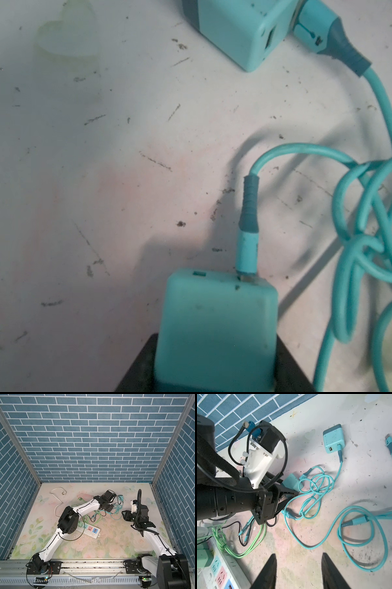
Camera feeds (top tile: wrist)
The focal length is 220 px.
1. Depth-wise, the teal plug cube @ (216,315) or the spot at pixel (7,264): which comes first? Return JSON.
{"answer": "teal plug cube @ (216,315)"}
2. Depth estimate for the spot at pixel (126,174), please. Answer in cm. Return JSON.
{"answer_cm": 11.1}
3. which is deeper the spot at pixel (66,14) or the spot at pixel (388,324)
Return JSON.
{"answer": "spot at pixel (66,14)"}
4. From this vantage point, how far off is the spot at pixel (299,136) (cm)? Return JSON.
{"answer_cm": 10.4}
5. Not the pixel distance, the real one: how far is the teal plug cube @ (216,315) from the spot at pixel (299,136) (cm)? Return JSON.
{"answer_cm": 8.4}
